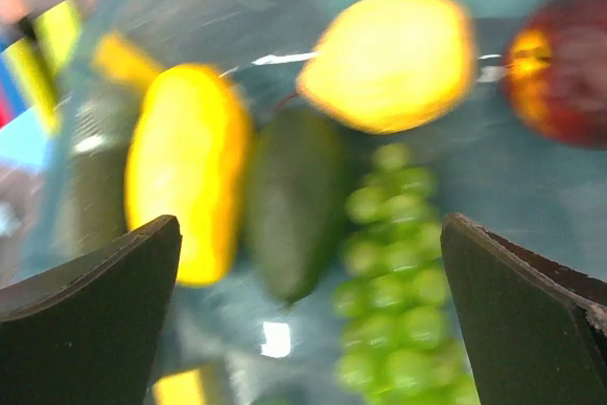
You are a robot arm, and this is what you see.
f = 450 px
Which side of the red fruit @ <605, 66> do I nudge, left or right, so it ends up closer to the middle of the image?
right

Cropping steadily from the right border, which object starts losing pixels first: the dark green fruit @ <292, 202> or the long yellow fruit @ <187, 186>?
the dark green fruit

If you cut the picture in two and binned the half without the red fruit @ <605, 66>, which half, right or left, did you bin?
left

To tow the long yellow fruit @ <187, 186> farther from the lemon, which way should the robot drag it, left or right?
left

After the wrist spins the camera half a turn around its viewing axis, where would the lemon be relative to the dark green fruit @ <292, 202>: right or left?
left

